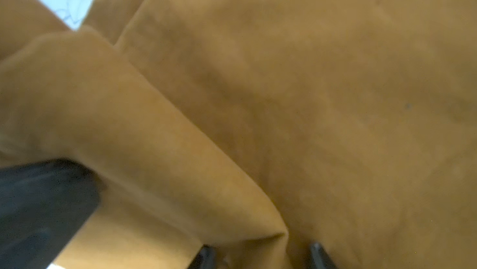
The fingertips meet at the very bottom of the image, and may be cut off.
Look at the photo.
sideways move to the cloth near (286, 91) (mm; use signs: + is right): +10
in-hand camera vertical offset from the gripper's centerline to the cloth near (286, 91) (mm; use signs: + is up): +62
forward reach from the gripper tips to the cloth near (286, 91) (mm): 24
